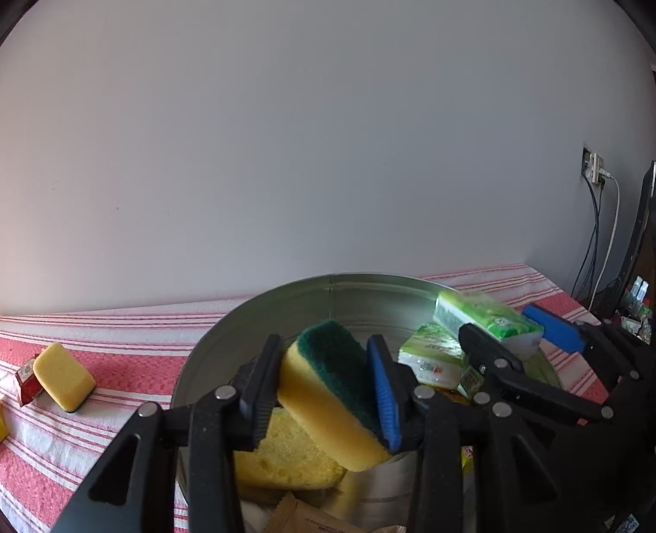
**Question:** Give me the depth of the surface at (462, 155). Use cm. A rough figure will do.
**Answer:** About 30 centimeters

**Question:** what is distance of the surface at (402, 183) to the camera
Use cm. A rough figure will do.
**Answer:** About 30 centimeters

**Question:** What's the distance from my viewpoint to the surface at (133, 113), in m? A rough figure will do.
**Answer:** About 0.19 meters

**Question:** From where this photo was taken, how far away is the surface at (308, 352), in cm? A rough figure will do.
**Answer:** About 10 centimeters

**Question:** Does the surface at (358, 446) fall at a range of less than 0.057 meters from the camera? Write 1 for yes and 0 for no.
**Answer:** 0

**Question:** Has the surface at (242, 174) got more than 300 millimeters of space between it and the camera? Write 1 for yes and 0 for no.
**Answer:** 0

